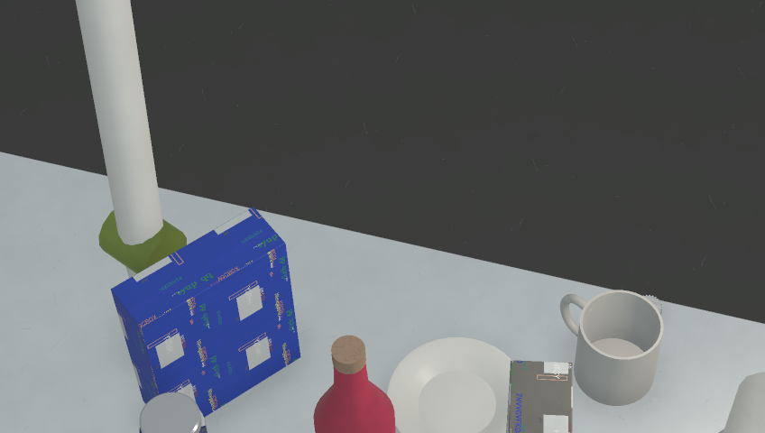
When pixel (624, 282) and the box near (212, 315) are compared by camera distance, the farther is pixel (624, 282).
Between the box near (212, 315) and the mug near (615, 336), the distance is 0.45 m.
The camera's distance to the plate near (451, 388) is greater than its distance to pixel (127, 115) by 0.25 m.
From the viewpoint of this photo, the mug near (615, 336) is 1.74 m away.
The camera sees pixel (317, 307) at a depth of 1.79 m.
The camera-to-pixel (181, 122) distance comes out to 2.95 m.
